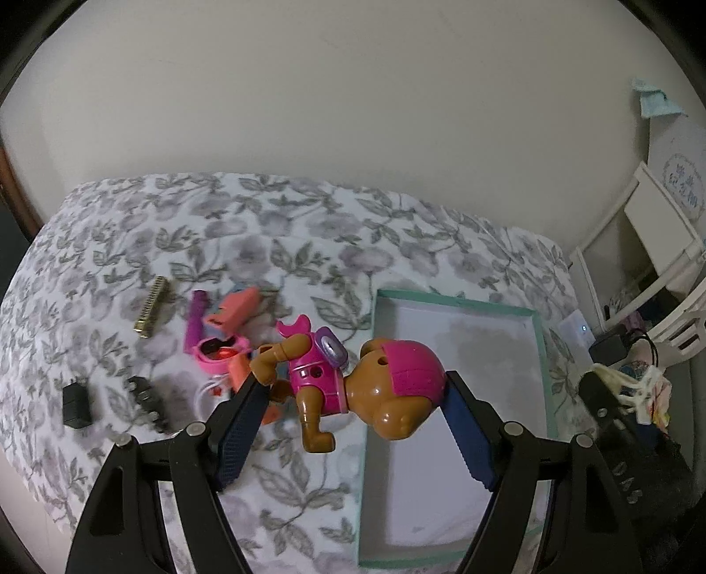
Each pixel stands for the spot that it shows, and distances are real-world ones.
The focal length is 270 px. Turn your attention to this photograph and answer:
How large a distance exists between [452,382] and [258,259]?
11.43 inches

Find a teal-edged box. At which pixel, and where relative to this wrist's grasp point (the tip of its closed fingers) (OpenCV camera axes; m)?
[541, 353], offset (0.242, 0.029, 0.151)

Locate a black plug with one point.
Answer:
[75, 404]

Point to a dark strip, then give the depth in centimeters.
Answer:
[146, 400], 20.1 centimeters

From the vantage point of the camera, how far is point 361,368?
100 mm

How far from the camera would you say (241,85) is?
30.1 centimetres

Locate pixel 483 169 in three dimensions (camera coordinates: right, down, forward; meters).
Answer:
(0.220, -0.224, 0.374)

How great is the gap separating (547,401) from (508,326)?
116 mm

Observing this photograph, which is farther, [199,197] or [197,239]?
[199,197]

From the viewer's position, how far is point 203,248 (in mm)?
326

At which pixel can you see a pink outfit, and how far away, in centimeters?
[330, 387], 9.7 centimeters

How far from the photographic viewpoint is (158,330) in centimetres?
26.8

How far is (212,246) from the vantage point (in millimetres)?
329

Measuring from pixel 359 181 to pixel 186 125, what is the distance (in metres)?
0.350

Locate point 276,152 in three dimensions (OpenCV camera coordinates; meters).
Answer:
(-0.130, -0.259, 0.401)

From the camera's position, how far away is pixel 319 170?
1.365 ft

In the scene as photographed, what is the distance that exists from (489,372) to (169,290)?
1.349 feet

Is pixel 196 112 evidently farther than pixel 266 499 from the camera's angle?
Yes

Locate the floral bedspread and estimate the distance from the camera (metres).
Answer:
(265, 247), 0.334 metres

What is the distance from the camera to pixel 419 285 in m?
0.339

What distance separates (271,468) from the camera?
216mm

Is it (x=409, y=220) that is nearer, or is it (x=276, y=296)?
(x=276, y=296)

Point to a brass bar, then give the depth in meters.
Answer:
(152,306), 0.264 meters
